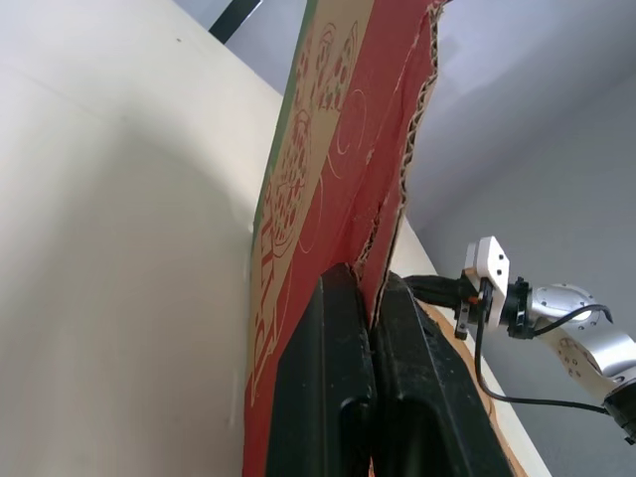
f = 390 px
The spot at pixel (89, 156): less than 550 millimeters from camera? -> yes
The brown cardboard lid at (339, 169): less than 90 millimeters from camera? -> no
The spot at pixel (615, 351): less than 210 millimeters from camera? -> no
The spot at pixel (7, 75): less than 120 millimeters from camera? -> no
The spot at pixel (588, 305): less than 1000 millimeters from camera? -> yes
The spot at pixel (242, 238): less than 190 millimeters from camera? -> no
